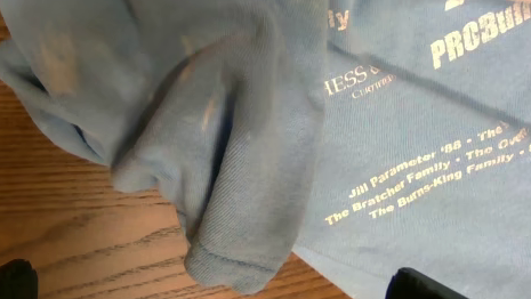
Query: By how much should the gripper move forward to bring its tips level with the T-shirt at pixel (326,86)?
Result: About 7.6 cm
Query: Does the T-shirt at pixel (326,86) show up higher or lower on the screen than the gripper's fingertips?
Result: Higher
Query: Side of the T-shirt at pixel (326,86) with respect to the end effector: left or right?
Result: Right
